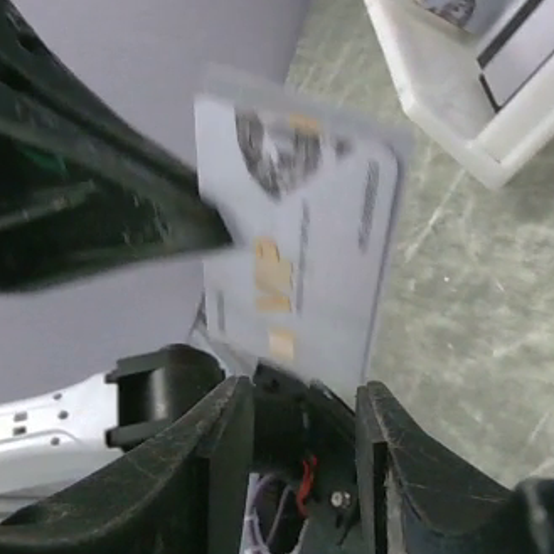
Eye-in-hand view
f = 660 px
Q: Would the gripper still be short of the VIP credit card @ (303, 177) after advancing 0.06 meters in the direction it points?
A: no
